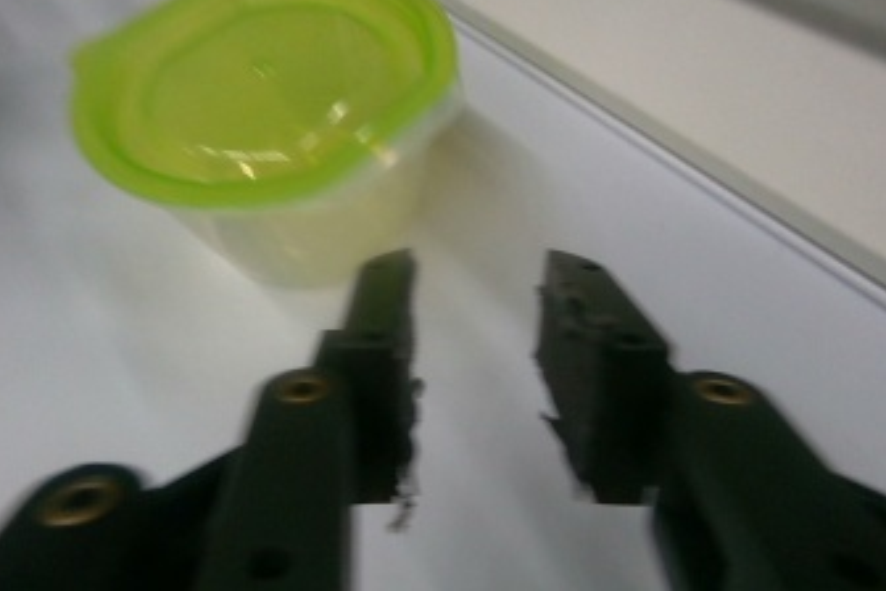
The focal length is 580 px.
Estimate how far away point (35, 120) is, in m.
0.256
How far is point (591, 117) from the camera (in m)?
0.221
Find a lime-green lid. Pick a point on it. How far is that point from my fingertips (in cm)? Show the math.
Where the fingertips would meet: at (466, 307), depth ≈ 11.2 cm
Lime-green lid: at (267, 77), depth ≈ 17.6 cm
Ahead = object depth - fingertip depth = 17.6 - 11.2 = 6.4 cm
Right of the fingertips ≈ -5.6 cm
Down from the fingertips ≈ -6.7 cm
Total distance = √(ahead² + right² + down²) = √(6.4² + (-5.6)² + (-6.7)²) = 10.8 cm
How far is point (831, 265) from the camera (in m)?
0.172
